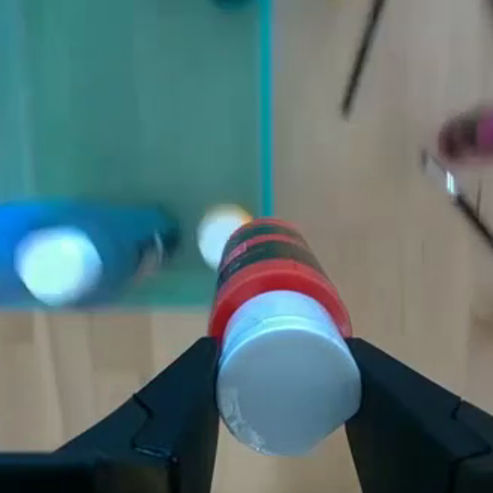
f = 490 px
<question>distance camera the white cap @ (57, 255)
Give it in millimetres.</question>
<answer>195 mm</answer>
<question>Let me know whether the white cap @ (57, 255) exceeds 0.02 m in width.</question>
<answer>yes</answer>
